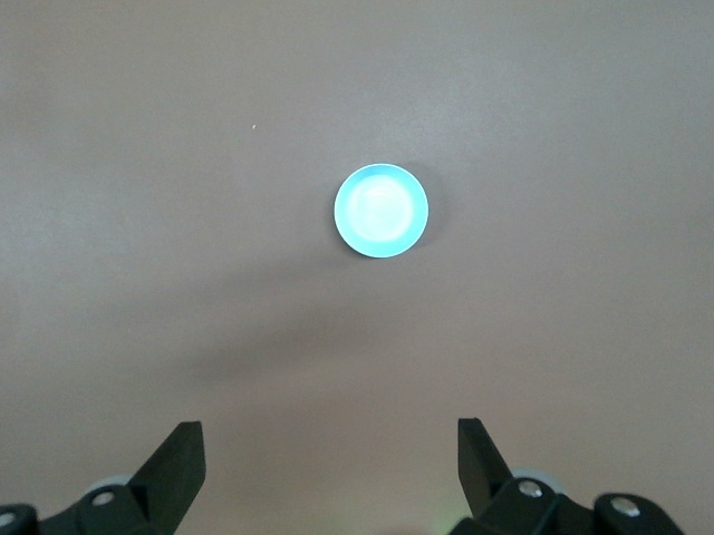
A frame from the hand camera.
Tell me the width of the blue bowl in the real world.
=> I'd estimate 124 mm.
